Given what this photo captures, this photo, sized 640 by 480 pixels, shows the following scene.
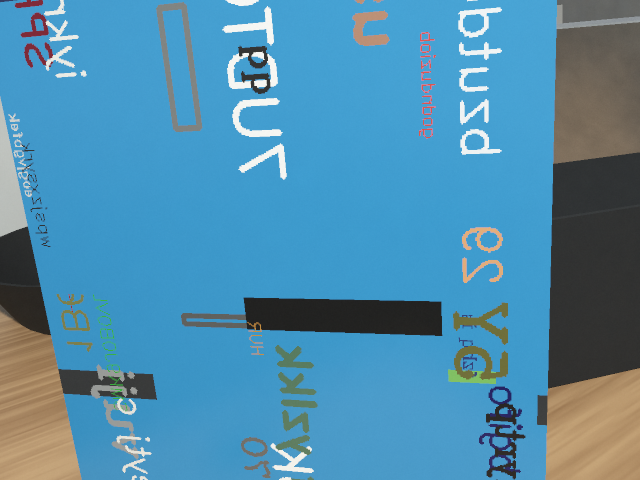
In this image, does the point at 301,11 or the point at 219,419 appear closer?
the point at 301,11

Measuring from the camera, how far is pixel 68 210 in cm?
19.9

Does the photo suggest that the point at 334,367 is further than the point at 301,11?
Yes

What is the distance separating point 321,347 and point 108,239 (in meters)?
0.07

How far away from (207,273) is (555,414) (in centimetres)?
19.2

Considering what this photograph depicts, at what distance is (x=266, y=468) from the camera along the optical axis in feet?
0.69

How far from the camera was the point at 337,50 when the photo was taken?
165 millimetres

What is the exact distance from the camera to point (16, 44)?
0.19 metres

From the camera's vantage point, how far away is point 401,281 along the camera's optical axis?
0.18 m

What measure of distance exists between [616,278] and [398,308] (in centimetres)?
18.1

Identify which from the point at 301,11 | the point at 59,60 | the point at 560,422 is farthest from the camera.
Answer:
the point at 560,422

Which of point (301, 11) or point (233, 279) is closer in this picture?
point (301, 11)

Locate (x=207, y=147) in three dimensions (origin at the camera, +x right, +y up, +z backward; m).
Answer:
(-0.032, 0.026, -0.181)

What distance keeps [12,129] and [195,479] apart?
128 mm

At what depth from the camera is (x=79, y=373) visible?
0.22 m

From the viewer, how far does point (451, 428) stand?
188mm

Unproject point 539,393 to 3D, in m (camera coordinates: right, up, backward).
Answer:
(0.061, -0.043, -0.179)

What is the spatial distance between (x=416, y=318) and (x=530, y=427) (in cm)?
4.5

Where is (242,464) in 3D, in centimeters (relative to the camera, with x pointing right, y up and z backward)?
(-2.5, -7.4, -21.1)

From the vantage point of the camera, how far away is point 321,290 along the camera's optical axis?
18.6cm

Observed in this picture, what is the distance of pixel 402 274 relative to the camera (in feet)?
0.58

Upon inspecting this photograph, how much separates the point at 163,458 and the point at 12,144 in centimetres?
11.3

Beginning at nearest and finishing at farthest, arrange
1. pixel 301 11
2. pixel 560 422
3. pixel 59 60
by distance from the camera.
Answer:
pixel 301 11, pixel 59 60, pixel 560 422
